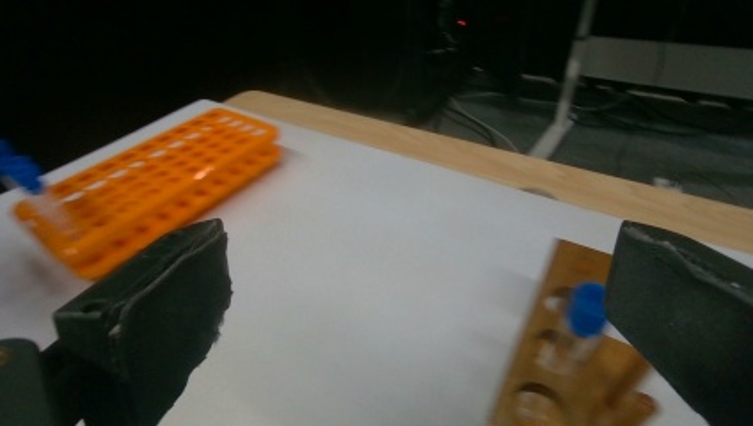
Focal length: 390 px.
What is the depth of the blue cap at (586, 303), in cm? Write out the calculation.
Real size ~ 2.1 cm
Edges: (586, 283), (586, 336)
Size in the image = 336 - 283 = 53 px
Depth = focal length * real size / size in the image = 390 * 2.1 / 53 = 15.5 cm
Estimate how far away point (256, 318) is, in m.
0.304
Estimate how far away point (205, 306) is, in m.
0.074
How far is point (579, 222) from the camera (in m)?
0.355
